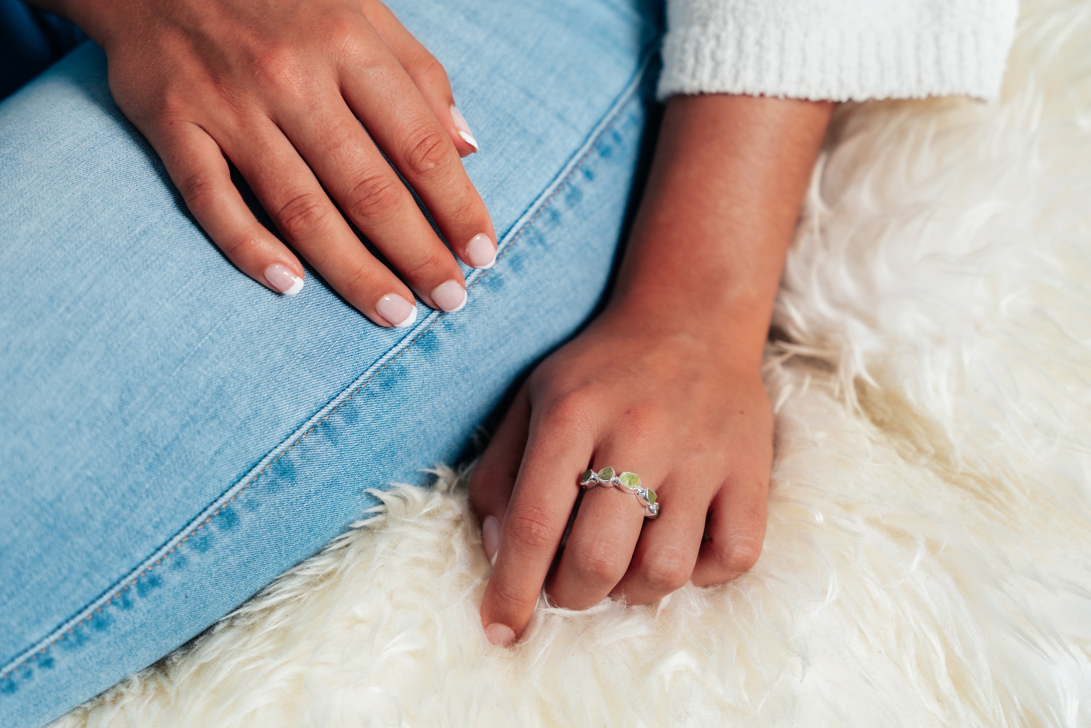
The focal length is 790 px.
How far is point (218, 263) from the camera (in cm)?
19.3
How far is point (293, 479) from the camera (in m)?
0.195
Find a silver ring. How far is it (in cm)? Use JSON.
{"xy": [624, 486], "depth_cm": 19.9}
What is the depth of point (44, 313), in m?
0.183
